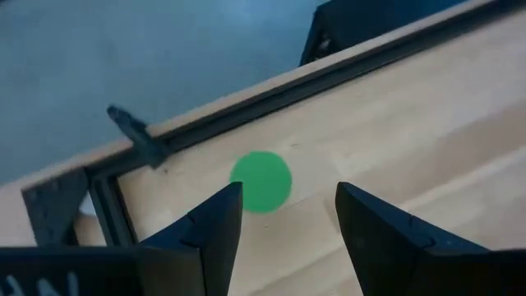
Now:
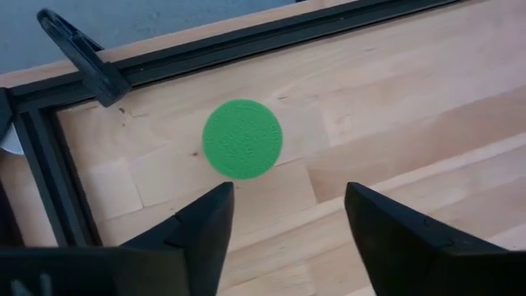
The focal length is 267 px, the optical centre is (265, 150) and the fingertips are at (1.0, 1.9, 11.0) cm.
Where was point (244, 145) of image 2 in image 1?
[263, 186]
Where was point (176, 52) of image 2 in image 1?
[205, 120]
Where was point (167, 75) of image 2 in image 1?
[199, 139]
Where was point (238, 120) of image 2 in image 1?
[256, 168]
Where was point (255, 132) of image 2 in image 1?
[269, 175]
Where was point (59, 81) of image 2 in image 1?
[120, 154]
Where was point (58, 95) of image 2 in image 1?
[120, 165]
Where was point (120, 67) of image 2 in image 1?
[164, 137]
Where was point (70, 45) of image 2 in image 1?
[128, 127]
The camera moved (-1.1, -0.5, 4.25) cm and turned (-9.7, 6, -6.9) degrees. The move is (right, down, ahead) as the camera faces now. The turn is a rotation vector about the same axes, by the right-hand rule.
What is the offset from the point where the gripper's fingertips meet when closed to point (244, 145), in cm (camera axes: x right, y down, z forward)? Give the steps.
In image 1: (263, 186)
Lens distortion: small
Without the rotation = (263, 186) rotated by (9.7, -6, 6.9) degrees = (233, 139)
Disparity in x = 233 − 244 = -11 px
Pixels from centre = 233 − 265 = -32 px
Depth = (focal length × move right − pixels from centre × move ahead) ÷ disparity = (267 × (-1.1) − (-32) × 4.25) ÷ (-11) = (-293.7 − (-136)) ÷ (-11) = -157.7 ÷ (-11) = 14.3 cm
Right of the camera = (x − centre x) × depth ÷ focal length = (244 − 265) × 14.3 ÷ 267 = -1.1 cm
Down from the camera = (y − centre y) × depth ÷ focal length = (145 − 150) × 14.3 ÷ 267 = -0.3 cm
Offset = (right, down, depth) − fingertips = (-1.1, -0.3, 14.3) − (1.0, 1.9, 11.0) = (-2.1, -2.2, 3.3) cm
If I closed now, would that point be between the fingertips? no
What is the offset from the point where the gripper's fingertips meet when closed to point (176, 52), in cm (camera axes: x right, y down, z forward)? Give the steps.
In image 1: (205, 120)
Lens distortion: small, but the parallax is too slight for a reliable depth
Estimated depth ≈ 22.0 cm
Right of the camera = (x − centre x) × depth ÷ focal length = (176 − 265) × 22.0 ÷ 267 = -7.3 cm
Down from the camera = (y − centre y) × depth ÷ focal length = (52 − 150) × 22.0 ÷ 267 = -8.1 cm
Offset = (right, down, depth) − fingertips = (-7.3, -8.1, 22.0) − (1.0, 1.9, 11.0) = (-8.3, -10.0, 11.0) cm
If I closed now, would that point be between the fingertips? no
